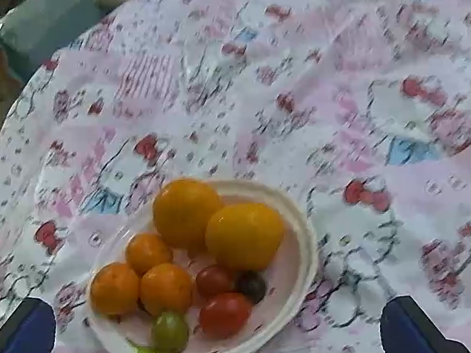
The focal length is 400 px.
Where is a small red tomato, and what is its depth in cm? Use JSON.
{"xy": [220, 319], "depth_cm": 27.8}
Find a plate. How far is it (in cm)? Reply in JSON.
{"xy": [292, 270], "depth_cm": 30.1}
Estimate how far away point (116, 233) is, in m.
0.38
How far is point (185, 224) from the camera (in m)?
0.34
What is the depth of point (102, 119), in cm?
55.3
